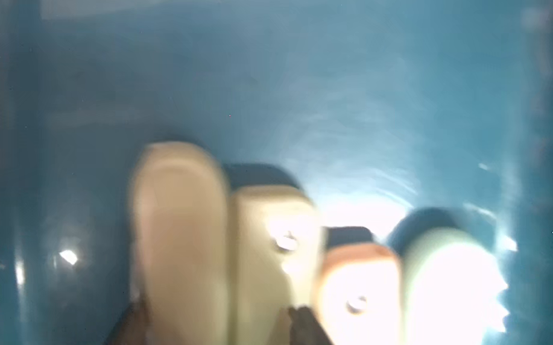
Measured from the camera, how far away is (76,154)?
91mm

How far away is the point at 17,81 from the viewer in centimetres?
8.4

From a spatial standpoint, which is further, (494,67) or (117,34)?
(494,67)

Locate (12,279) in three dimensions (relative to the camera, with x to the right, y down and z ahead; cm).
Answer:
(-6.6, 2.5, 9.8)

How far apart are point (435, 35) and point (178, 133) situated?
6.6cm

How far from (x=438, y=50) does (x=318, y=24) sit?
0.031 m

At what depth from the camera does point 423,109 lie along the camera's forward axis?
0.107 m

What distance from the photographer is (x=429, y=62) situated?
0.339 feet

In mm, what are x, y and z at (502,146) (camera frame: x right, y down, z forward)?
(56, -8, 114)

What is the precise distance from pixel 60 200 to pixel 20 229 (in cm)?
1.2

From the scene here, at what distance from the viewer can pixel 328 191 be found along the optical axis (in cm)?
10.7

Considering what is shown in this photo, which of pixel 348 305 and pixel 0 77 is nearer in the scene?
pixel 0 77

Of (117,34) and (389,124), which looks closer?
(117,34)

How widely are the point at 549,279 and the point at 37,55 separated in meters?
0.137

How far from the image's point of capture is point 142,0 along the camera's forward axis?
0.277ft

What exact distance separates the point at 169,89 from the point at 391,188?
0.200 ft

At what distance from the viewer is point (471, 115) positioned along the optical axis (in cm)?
11.0

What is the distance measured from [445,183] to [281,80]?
50 millimetres

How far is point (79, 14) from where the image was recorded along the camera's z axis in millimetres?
82

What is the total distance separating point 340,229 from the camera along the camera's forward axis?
0.363 ft

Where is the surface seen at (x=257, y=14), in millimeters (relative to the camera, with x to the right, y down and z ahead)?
(-4, -35, 91)
